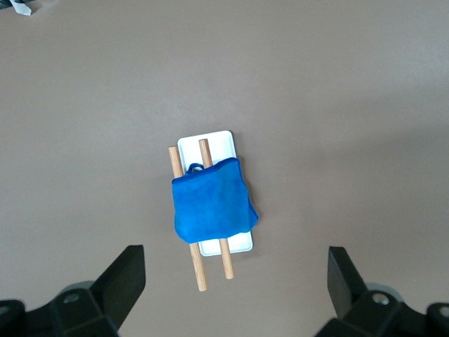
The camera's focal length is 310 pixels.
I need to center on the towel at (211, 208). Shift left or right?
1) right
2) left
2
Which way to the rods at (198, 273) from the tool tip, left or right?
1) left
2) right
1
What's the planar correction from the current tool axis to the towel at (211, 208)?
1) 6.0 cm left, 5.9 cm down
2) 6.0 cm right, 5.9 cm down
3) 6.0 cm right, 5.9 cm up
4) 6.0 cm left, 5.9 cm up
1
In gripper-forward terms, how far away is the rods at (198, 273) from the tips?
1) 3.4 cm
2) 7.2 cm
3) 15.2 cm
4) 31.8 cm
4
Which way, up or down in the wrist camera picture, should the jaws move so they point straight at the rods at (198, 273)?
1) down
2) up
1
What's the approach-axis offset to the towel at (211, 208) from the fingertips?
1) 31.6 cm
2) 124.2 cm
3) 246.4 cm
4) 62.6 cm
1
